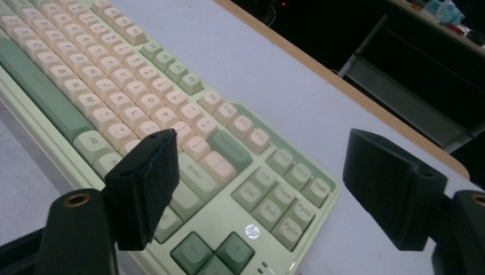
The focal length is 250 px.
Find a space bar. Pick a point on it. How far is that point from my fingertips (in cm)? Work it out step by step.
Where the fingertips would meet: at (261, 152), depth ≈ 11.2 cm
Space bar: at (71, 123), depth ≈ 17.2 cm
Ahead = object depth - fingertip depth = 17.2 - 11.2 = 6.0 cm
Right of the fingertips ≈ -12.8 cm
Down from the fingertips ≈ -1.6 cm
Straight-line distance = √(ahead² + right² + down²) = √(6.0² + (-12.8)² + (-1.6)²) = 14.2 cm
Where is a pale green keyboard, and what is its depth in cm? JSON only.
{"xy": [98, 88], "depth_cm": 20.0}
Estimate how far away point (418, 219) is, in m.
0.069
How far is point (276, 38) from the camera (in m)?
0.500
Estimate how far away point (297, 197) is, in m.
0.195
